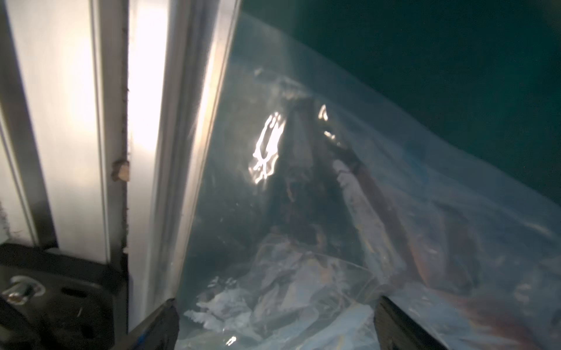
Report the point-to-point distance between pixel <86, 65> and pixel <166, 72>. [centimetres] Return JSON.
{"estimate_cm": 2.5}
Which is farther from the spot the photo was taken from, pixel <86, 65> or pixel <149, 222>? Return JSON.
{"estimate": "pixel <149, 222>"}
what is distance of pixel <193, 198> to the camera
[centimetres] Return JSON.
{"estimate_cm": 8.6}
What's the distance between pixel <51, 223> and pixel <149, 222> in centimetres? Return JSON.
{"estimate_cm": 4.4}
